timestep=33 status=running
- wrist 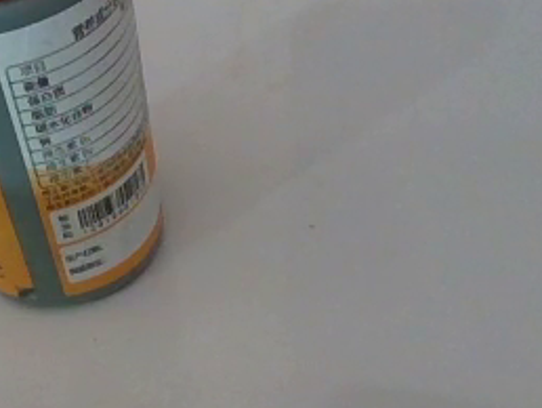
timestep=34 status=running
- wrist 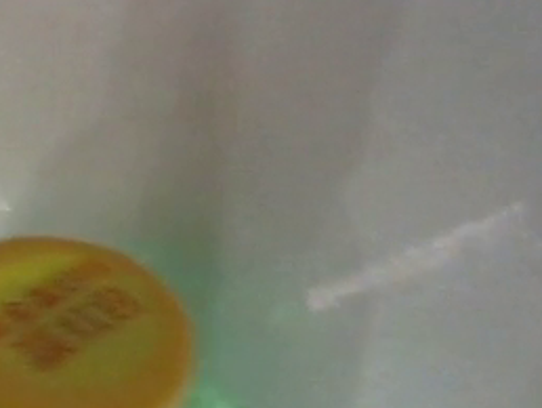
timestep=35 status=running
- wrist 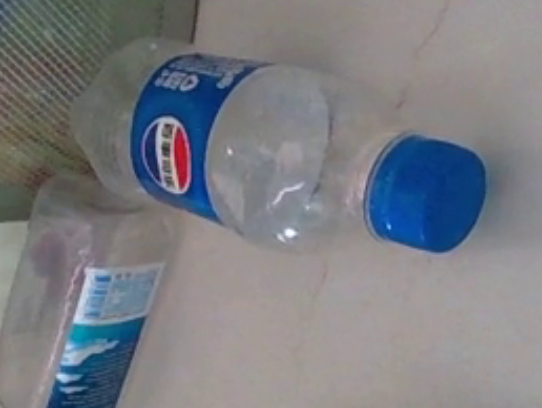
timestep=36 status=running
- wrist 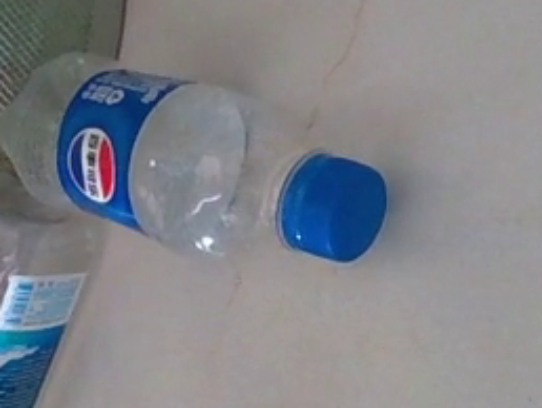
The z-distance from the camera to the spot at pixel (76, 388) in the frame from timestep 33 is 18.7cm.
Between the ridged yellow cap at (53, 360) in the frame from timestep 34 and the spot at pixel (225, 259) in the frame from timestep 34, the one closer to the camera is the ridged yellow cap at (53, 360) in the frame from timestep 34.
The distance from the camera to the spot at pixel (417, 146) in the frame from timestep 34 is 9.4cm.
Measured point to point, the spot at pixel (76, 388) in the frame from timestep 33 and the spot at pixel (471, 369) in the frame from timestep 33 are 8.9cm apart.
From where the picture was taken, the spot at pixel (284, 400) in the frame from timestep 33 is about 18.6cm away.
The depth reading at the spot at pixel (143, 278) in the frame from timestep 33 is 20.8cm.
